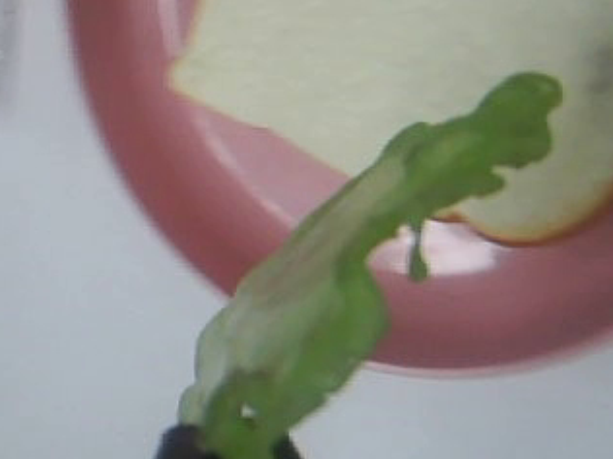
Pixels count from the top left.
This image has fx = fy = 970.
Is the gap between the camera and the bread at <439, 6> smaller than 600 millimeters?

yes

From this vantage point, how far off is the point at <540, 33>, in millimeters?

roughly 254 millimeters

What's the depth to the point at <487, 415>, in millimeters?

roughly 310 millimeters

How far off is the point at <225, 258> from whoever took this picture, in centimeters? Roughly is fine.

roughly 31 centimeters

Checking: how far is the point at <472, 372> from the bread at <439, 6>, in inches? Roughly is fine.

roughly 4 inches

